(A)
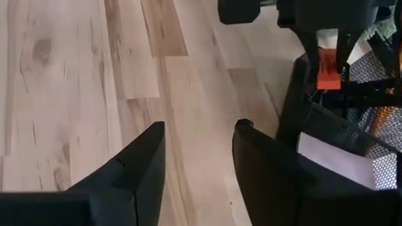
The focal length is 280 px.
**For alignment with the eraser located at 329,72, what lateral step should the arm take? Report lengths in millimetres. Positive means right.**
+150

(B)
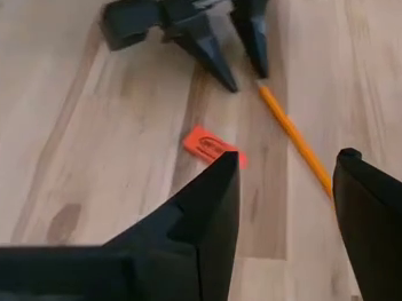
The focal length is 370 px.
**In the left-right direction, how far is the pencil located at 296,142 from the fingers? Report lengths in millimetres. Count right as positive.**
+21

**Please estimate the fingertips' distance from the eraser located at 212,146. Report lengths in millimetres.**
183

